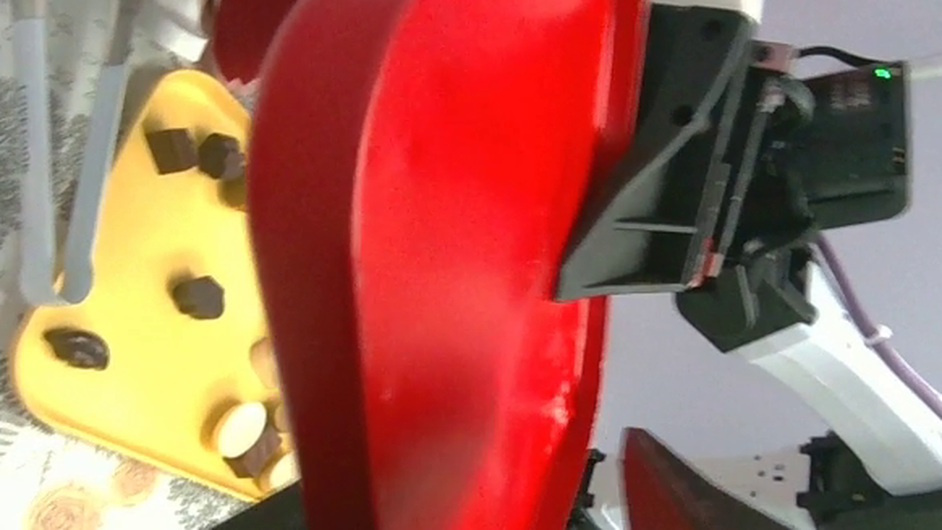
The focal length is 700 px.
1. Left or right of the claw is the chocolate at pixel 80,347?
left
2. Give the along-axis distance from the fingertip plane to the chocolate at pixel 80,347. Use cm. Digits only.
13.9
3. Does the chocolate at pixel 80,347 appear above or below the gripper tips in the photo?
above
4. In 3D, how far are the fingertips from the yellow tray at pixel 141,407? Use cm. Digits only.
31.7
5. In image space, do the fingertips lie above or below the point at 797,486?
above
